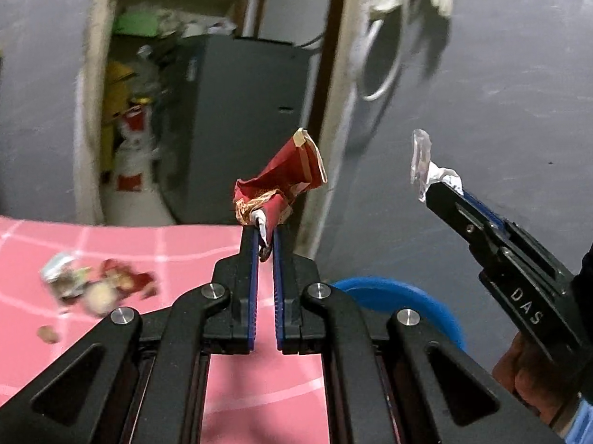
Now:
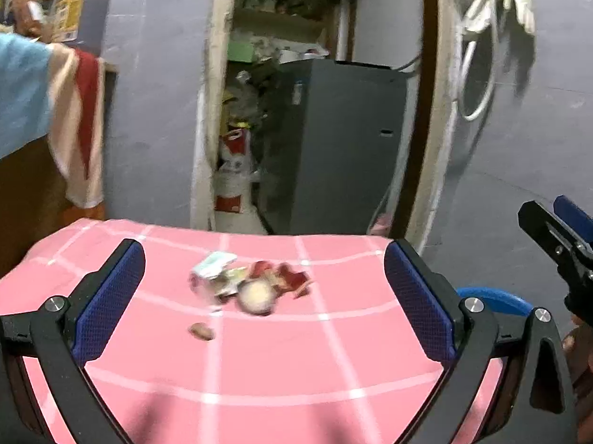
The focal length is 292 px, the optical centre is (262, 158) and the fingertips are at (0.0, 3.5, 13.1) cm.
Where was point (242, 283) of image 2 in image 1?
[86, 284]
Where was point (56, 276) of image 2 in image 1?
out of view
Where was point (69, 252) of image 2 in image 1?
out of view
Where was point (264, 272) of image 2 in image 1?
[109, 272]
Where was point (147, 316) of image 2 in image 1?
[2, 319]
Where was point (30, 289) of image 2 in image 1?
out of view
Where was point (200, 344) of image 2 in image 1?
[45, 347]
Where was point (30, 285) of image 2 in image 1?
out of view
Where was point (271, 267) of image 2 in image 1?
[116, 267]
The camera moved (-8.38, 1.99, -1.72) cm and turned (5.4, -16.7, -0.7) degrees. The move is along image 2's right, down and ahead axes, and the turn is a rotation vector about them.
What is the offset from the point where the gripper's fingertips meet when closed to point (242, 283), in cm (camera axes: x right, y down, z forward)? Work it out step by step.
Match in image 1: (86, 284)
Lens distortion: too large to triangulate
Depth by eye ≈ 27.6 cm
Right of the camera ≈ -2.0 cm
Down from the camera ≈ 12.6 cm
From the fingertips = (right, down, depth) - fingertips = (-2.0, 12.6, 27.6) - (0.0, 3.5, 13.1) = (-2.0, 9.1, 14.5) cm
Between the fingers? no
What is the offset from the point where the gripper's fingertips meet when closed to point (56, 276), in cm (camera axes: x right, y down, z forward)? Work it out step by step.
Match in image 1: out of view, so can't triangulate
Depth by eye ≈ 21.1 cm
Right of the camera ≈ -19.8 cm
Down from the camera ≈ 11.4 cm
From the fingertips = (right, down, depth) - fingertips = (-19.8, 11.4, 21.1) - (0.0, 3.5, 13.1) = (-19.8, 7.9, 8.0) cm
Between the fingers? no
